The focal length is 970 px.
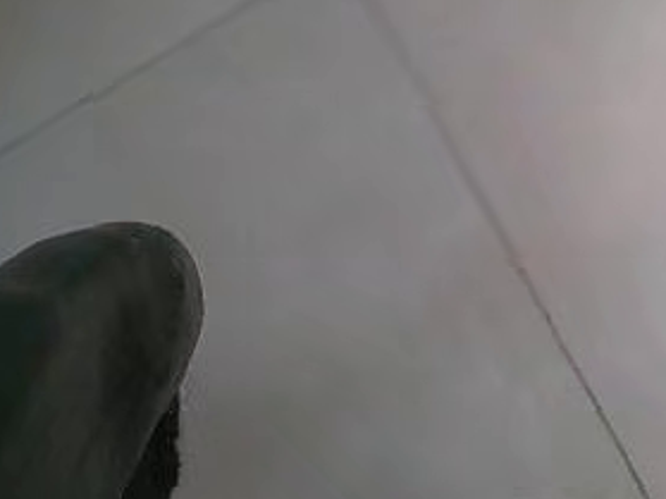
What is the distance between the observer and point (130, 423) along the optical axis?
0.089 m

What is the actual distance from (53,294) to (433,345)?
0.584 meters

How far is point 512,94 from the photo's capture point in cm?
65.0

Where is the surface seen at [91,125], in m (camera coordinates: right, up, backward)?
(-0.178, 0.093, -0.730)

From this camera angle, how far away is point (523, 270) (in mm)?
643

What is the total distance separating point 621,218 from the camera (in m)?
0.632

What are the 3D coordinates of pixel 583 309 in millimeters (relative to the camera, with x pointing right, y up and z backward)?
(166, -39, -634)

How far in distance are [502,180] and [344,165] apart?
0.109 meters

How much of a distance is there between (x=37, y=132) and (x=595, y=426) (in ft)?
1.525

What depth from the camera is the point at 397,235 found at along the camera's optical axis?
661 millimetres

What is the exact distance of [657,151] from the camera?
629mm

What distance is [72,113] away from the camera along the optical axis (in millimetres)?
738

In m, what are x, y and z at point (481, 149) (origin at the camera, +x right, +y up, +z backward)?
(0.101, 0.069, -0.653)

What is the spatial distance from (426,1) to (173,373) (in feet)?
1.962

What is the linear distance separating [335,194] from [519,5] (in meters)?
0.181

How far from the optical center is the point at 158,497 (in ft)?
2.192

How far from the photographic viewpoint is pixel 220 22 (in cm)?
69.8

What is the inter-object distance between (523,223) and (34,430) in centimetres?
59.6
